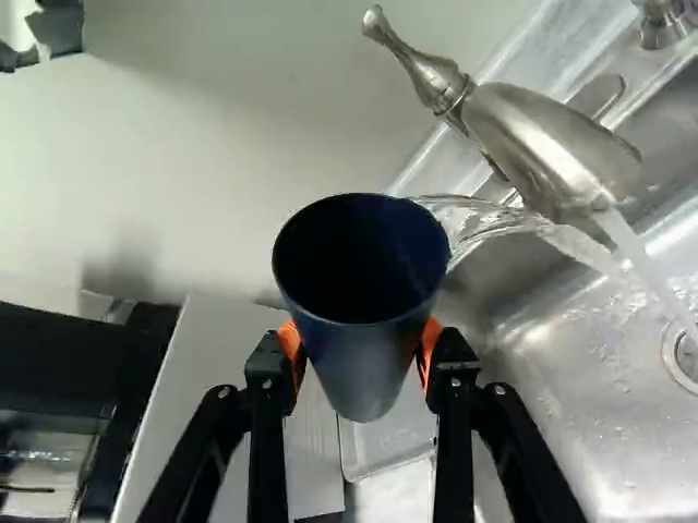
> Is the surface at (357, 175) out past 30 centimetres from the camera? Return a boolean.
true
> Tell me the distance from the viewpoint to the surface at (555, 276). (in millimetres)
436 millimetres
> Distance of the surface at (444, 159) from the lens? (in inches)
16.5 inches
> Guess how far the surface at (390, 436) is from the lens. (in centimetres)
40.0 centimetres
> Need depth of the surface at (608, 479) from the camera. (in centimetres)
33.4 centimetres
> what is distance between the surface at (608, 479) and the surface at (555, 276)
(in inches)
11.4 inches
